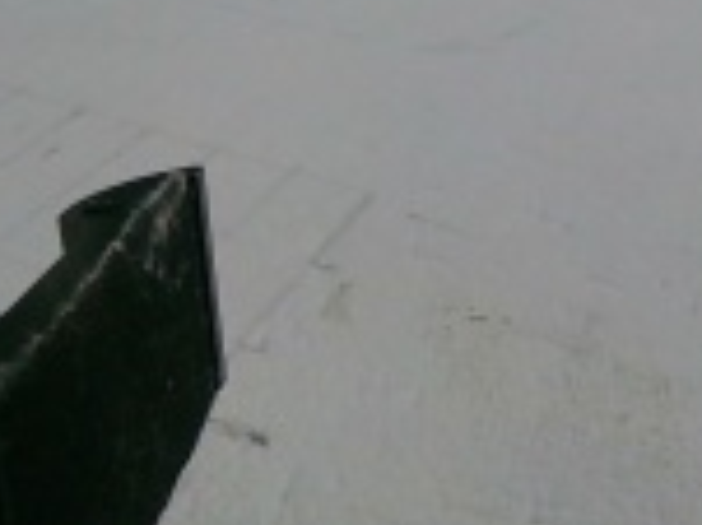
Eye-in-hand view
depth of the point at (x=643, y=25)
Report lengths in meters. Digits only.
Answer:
0.263
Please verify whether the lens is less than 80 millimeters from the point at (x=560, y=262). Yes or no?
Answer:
No
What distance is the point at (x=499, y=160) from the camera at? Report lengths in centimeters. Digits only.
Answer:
21.9
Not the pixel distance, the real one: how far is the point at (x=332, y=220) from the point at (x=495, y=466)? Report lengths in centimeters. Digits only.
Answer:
6.9
